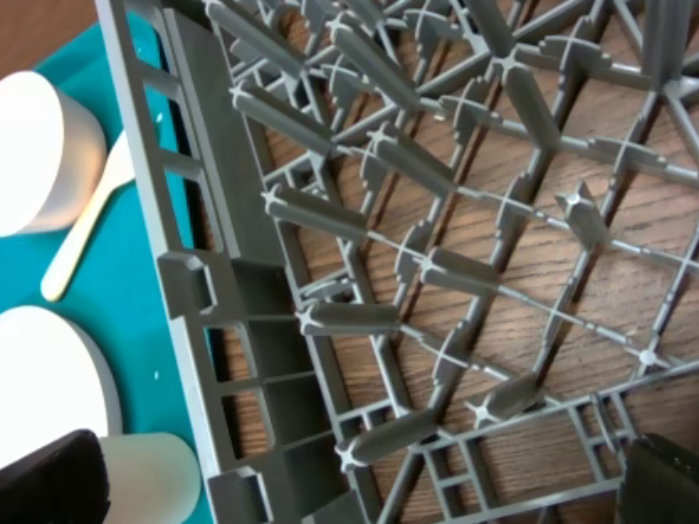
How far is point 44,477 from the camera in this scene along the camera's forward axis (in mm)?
79

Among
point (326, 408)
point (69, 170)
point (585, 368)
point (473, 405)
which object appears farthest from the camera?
point (69, 170)

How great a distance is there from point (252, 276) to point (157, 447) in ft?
0.42

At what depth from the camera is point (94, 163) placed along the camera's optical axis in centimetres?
39.2

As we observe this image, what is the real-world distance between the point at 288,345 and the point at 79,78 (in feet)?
1.00

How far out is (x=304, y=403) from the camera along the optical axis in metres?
0.28

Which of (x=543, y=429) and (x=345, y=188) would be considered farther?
(x=345, y=188)

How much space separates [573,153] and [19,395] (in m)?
0.43

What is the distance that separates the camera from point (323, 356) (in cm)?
29.4

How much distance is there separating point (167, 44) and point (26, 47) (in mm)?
268

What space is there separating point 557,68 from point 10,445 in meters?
0.46

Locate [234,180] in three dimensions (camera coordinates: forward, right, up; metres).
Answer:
(0.297, -0.062, 0.044)

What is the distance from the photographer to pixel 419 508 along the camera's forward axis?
273 mm

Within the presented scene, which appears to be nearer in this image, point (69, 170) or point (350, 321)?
point (350, 321)

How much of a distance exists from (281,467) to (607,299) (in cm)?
16.4

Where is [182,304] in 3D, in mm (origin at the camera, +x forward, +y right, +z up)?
(240, -73, -19)

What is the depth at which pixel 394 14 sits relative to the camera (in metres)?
0.29

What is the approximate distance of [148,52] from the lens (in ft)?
1.31

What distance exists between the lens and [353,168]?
310mm

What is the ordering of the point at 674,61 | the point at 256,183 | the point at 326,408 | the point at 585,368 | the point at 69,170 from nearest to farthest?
the point at 674,61, the point at 585,368, the point at 326,408, the point at 256,183, the point at 69,170

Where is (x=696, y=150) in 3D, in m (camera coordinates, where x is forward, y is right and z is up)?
(0.221, 0.144, 0.046)

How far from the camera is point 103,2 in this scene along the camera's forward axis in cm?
27.6

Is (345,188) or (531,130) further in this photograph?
(345,188)
